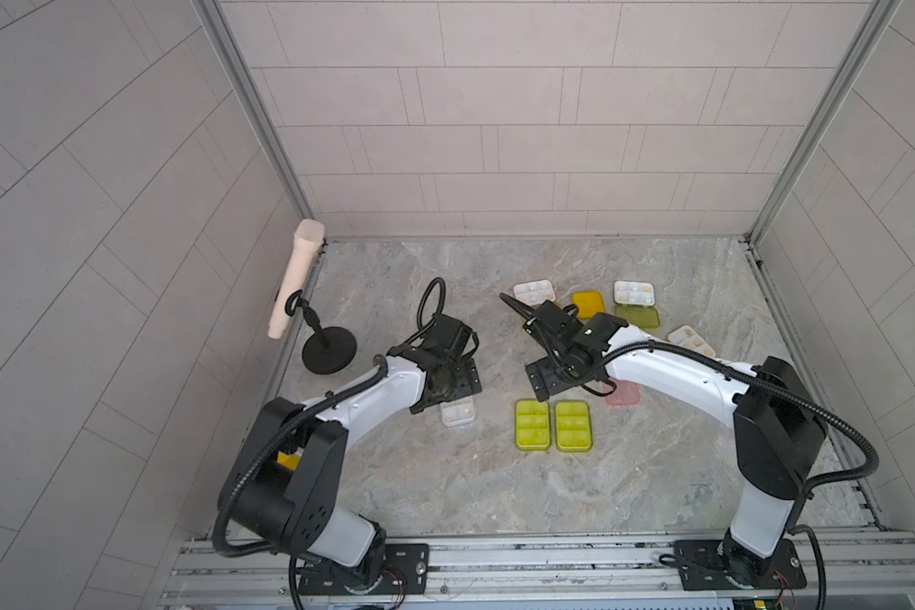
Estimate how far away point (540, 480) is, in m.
0.836
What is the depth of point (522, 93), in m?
0.964
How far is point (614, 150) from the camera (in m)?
1.070
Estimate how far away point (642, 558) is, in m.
0.762
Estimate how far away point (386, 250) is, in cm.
119.7
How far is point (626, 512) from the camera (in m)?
0.803
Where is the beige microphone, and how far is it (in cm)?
(309, 234), 79.4 cm
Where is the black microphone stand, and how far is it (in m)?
(331, 346), 1.013 m
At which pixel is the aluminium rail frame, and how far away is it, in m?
(465, 571), 0.743 m
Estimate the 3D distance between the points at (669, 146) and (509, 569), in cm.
91.7
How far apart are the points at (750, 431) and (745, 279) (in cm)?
77.0
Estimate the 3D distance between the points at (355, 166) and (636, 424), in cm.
85.2
